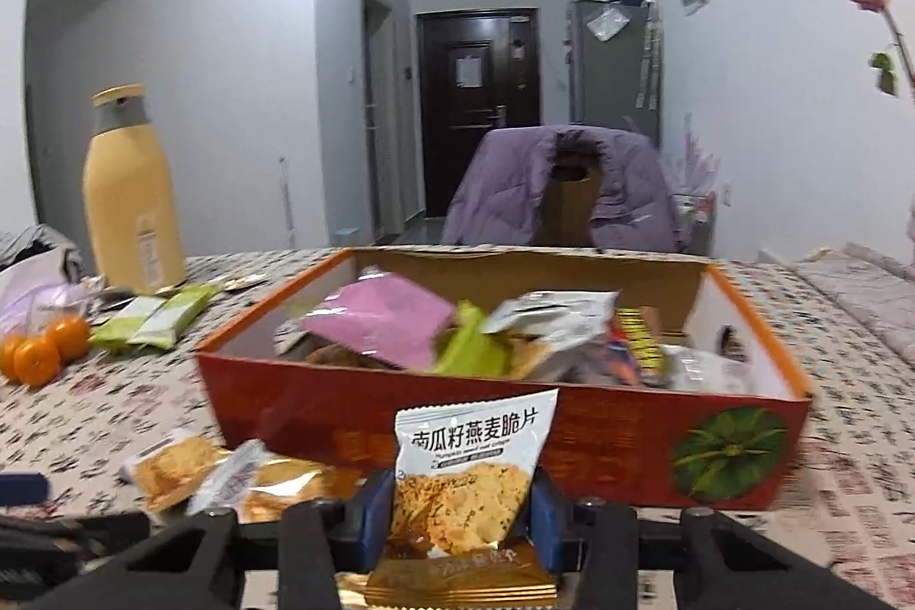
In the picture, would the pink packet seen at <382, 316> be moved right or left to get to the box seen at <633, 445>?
Right
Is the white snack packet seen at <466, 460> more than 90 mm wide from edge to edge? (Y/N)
N
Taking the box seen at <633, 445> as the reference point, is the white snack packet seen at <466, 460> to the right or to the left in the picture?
Left
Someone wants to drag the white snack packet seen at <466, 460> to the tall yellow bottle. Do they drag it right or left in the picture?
Left
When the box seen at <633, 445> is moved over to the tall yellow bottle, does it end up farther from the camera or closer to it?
Farther
